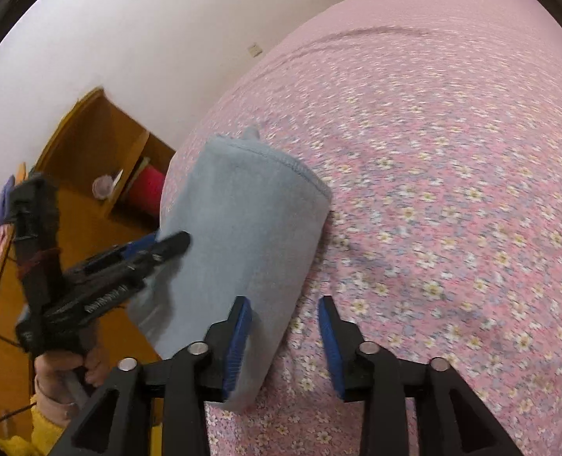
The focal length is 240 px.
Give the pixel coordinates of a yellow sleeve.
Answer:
[39, 440]

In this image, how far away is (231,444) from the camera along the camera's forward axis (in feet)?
0.386

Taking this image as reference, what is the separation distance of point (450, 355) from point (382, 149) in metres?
0.134

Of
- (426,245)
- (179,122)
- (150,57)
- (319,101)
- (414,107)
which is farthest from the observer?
(179,122)

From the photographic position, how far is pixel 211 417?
0.136m

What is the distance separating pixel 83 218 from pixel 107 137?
48.8 centimetres

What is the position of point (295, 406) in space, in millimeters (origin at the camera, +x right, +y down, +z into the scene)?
(9, 100, 107)

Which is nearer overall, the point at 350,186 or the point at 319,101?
the point at 350,186

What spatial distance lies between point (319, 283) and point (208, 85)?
1555 mm

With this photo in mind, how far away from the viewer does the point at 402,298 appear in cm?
10.3

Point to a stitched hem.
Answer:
[277,155]

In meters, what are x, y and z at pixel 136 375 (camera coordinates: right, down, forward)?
(-0.052, 0.052, 0.062)

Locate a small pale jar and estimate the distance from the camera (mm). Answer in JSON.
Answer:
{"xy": [103, 186], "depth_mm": 894}

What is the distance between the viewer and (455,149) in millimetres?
118

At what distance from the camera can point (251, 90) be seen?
321mm

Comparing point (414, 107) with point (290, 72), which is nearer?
point (414, 107)

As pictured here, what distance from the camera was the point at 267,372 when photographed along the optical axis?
0.125 m

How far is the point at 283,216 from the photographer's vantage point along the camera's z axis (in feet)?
0.418

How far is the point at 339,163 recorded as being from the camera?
16.4 centimetres

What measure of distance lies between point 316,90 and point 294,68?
0.097 meters
